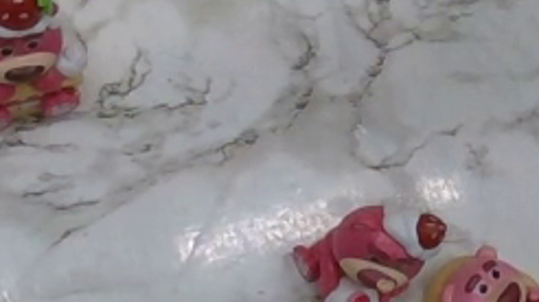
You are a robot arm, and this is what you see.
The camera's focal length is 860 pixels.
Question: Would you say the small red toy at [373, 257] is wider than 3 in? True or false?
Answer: false

